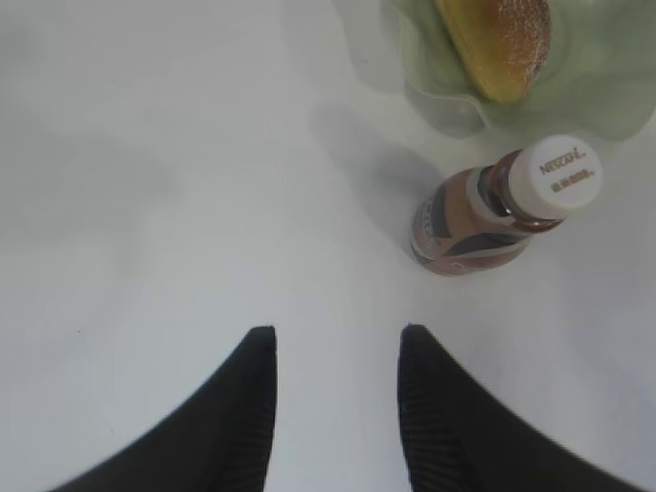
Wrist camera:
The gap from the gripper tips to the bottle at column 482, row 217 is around 142 mm.
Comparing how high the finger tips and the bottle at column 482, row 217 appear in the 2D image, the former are lower.
